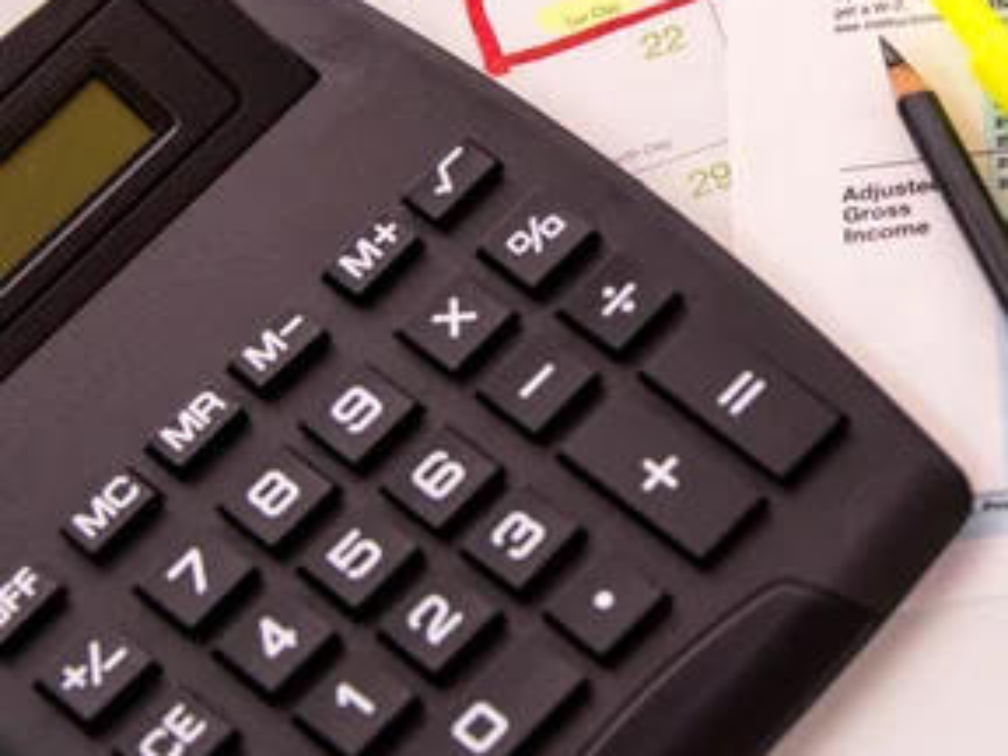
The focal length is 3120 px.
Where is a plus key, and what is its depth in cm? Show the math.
Position in the image: (663, 477)
Opposite edges: (582, 425), (740, 526)
Apparent span = sqrt((740 - 582)^2 + (526 - 425)^2) = 188 px
Physical span ≈ 3.1 cm
Depth = focal length * physical span / apparent span = 3120 * 3.1 / 188 = 51.4 cm
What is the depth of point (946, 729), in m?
0.517
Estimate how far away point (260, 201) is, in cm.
55.1
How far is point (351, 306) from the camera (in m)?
0.539
